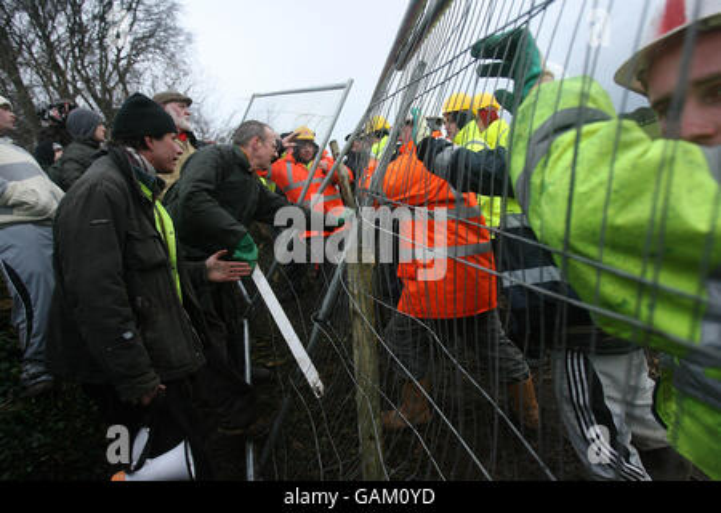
What's the minimum gripper opening that fits around the fence post near <366, 361>?
(A) 0.13 m (B) 0.06 m (C) 0.09 m
Answer: C
To pick up the brown work boot near <524, 403>, how wide is it across?
(A) 0.06 m (B) 0.13 m (C) 0.27 m
Answer: B
Ignore everything else; how wide is the dark knit cap near <141, 119>?
(A) 0.33 m (B) 0.19 m (C) 0.58 m
Answer: B
camera to the brown work boot near <524, 403> distance pls
(A) 2.58 m (B) 0.99 m (C) 1.60 m
Answer: A
